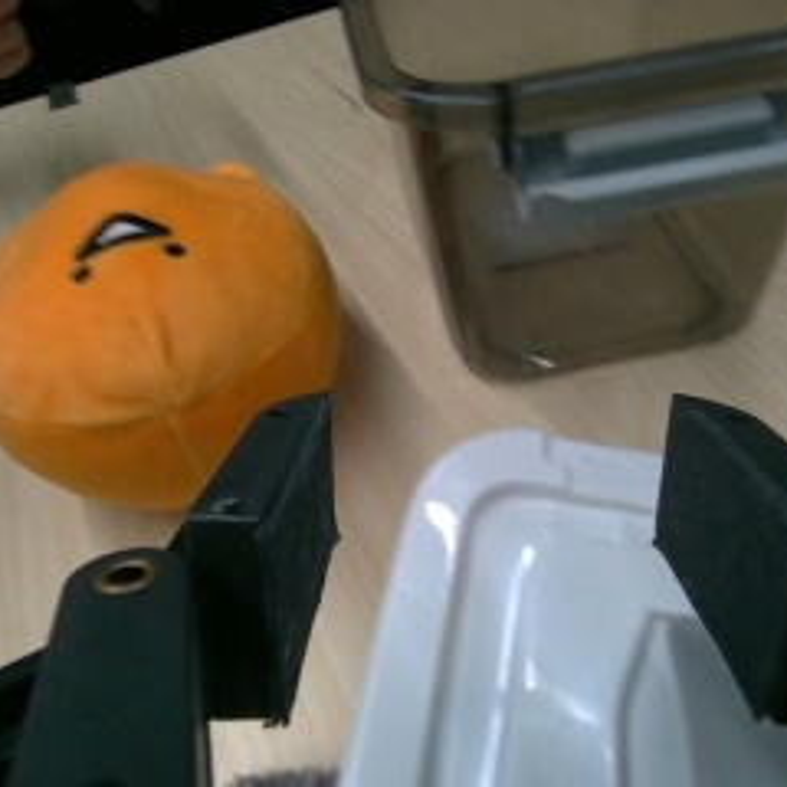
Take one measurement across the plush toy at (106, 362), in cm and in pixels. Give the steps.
True size ≈ 12.0 cm
Edges: (4, 448), (293, 207)
Size in the image = √((293 - 4)² + (448 - 207)²) = 376 px
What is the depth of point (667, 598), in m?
0.190
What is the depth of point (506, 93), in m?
0.181
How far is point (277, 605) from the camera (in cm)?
7.3
